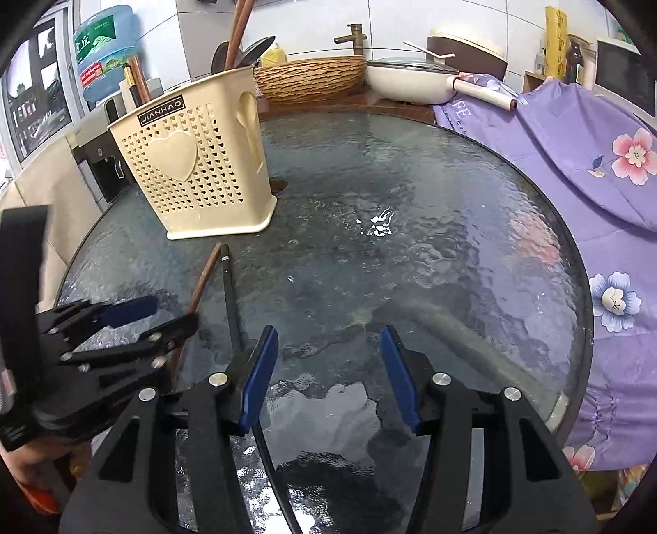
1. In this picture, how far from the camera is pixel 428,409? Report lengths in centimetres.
It's 6.3 centimetres away.
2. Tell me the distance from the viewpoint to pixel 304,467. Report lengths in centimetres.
Approximately 10.7 centimetres.
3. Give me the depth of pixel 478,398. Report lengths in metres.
About 0.064 metres from the camera.
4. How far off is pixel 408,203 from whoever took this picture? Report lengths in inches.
I'd estimate 10.1 inches.
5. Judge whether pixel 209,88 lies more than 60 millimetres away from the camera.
yep
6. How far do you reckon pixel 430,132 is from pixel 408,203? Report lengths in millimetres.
My estimate is 285 millimetres.
